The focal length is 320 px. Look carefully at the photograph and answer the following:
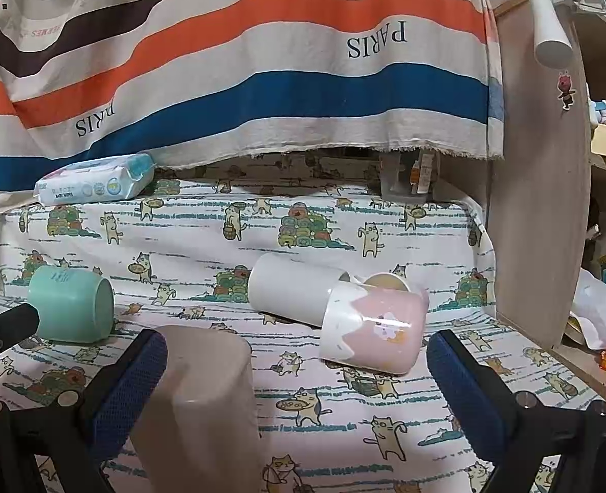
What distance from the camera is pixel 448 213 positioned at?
17.99 inches

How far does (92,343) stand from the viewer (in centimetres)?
29.7

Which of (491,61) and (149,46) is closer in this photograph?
(491,61)

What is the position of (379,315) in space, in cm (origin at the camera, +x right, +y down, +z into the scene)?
(6.8, 6.1, 26.8)

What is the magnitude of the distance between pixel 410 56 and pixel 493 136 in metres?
0.167

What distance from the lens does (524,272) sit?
1.192ft

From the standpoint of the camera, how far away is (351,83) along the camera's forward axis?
422 millimetres

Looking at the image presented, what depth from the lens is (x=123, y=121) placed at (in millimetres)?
451

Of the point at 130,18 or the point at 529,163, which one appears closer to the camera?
the point at 529,163

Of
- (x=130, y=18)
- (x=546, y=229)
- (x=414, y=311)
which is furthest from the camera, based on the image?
(x=130, y=18)

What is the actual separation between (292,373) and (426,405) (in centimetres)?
13.2

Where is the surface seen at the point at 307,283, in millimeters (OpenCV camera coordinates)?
(5, 43, 368)

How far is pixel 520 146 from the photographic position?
0.357 metres

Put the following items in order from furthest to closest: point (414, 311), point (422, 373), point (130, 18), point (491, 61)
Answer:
point (130, 18) → point (491, 61) → point (422, 373) → point (414, 311)

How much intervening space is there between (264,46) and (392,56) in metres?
0.171

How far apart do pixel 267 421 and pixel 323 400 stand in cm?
5.4

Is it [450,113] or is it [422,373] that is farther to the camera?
[450,113]

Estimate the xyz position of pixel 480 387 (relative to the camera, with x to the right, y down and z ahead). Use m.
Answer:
(0.049, 0.039, 0.071)

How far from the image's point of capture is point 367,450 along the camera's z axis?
7.46 inches

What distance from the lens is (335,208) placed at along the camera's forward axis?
1.442 feet

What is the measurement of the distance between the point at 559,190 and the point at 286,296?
1.225 feet

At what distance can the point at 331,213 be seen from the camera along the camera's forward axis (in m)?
0.440

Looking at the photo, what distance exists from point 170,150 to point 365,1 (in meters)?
0.397
